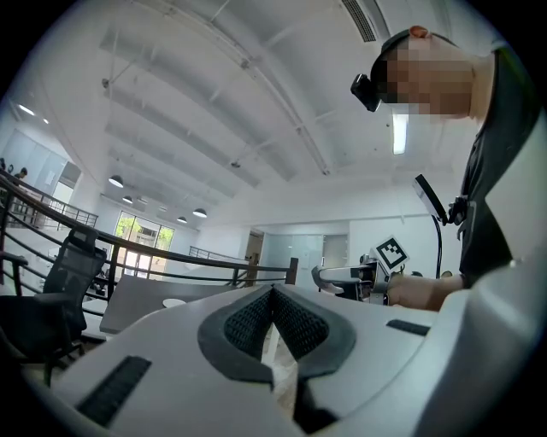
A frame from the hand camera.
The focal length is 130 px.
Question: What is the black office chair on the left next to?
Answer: The black office chair is next to the curved railing.

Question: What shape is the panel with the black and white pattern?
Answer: Square, tilted like a diamond

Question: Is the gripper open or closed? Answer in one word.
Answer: Closed

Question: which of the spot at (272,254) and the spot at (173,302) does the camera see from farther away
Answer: the spot at (272,254)

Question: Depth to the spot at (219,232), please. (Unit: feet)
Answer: 19.6 feet

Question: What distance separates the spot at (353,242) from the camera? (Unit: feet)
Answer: 8.2 feet

